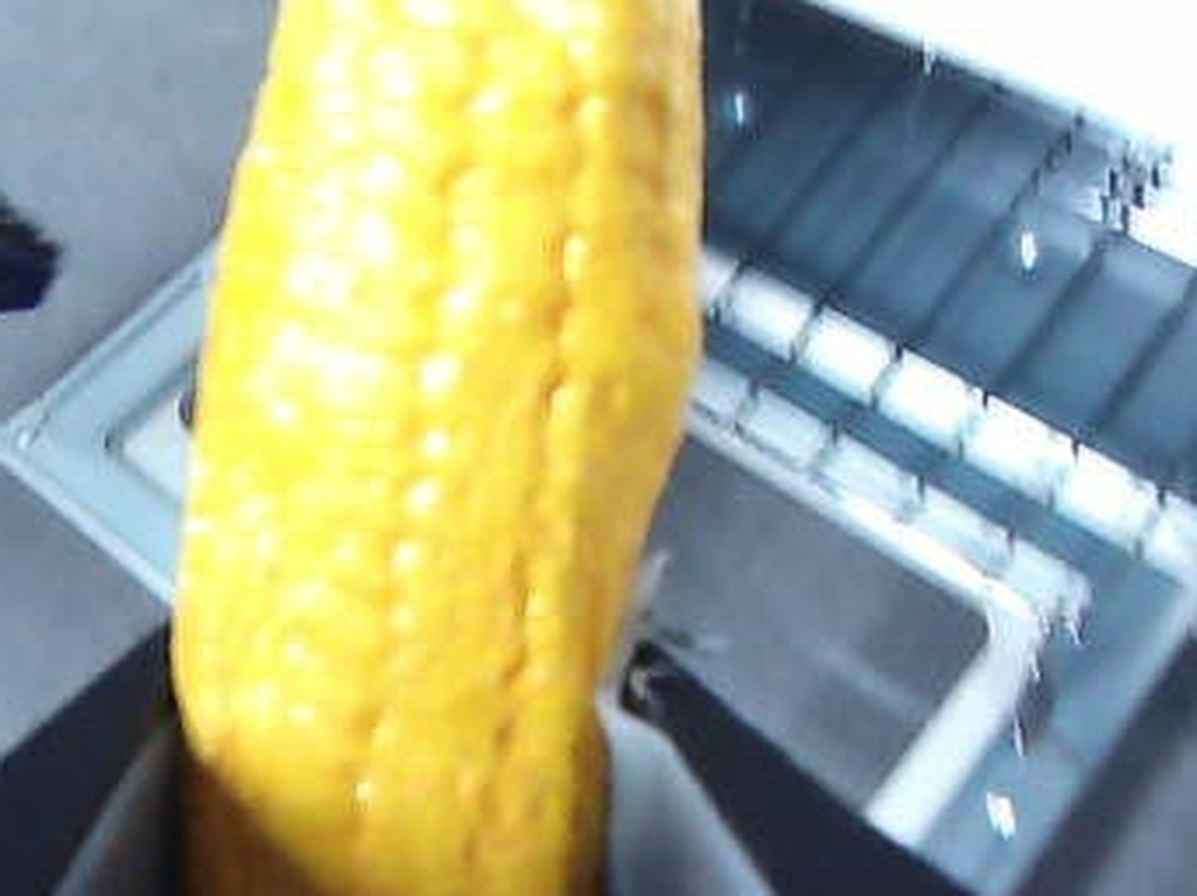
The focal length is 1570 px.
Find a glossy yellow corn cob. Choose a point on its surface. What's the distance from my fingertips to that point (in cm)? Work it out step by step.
Where the fingertips would meet: pixel (397, 663), depth ≈ 13.4 cm
Glossy yellow corn cob: pixel (442, 435), depth ≈ 10.0 cm
Ahead = object depth - fingertip depth = 10.0 - 13.4 = -3.4 cm
Right of the fingertips ≈ 0.3 cm
Down from the fingertips ≈ -2.1 cm
Straight-line distance = √(ahead² + right² + down²) = √((-3.4)² + 0.3² + (-2.1)²) = 4.0 cm
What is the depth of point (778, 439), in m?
0.465
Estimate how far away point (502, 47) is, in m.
0.101
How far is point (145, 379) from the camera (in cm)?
53.0
